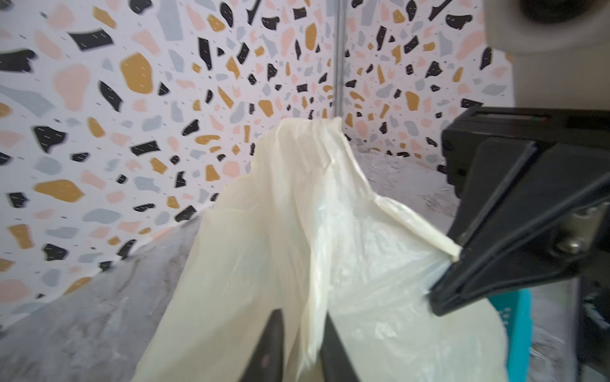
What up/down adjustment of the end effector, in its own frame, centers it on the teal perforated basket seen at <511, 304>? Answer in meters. 0.161 m down.
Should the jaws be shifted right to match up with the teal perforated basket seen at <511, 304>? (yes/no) Yes.
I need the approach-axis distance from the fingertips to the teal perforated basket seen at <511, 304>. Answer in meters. 0.138 m.
